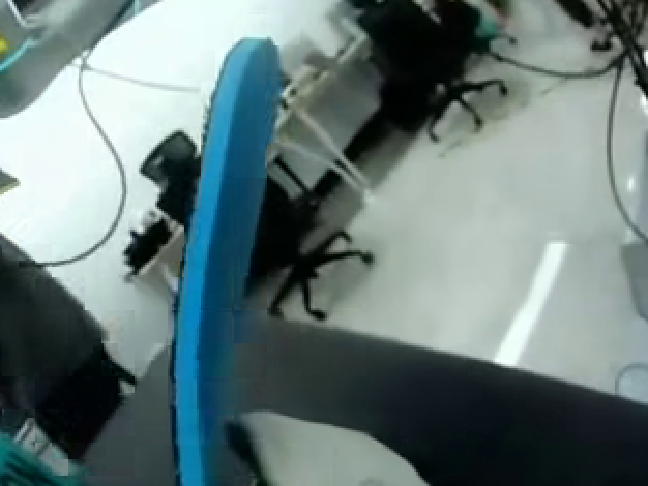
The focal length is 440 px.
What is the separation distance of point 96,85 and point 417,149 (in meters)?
2.291

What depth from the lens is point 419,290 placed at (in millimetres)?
1750

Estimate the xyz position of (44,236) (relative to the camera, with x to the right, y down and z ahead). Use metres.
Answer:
(-1.815, -0.125, 2.487)

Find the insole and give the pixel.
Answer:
(214, 243)

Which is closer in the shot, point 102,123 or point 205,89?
point 102,123

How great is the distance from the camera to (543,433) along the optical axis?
0.179 m

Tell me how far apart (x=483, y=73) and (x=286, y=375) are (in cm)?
336.5

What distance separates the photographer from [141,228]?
2.470 meters

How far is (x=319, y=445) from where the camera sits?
128 mm

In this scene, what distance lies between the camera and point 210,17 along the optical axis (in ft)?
10.775

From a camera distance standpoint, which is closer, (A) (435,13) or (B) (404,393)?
(B) (404,393)

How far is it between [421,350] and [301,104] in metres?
2.824

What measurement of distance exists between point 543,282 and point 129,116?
9.166ft

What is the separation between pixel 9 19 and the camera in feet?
1.205

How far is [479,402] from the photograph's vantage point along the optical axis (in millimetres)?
221

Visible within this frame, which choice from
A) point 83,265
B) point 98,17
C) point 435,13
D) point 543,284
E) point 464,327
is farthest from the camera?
point 435,13

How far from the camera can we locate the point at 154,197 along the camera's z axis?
113.29 inches

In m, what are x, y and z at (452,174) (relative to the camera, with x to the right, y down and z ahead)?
(0.705, -0.392, 2.306)
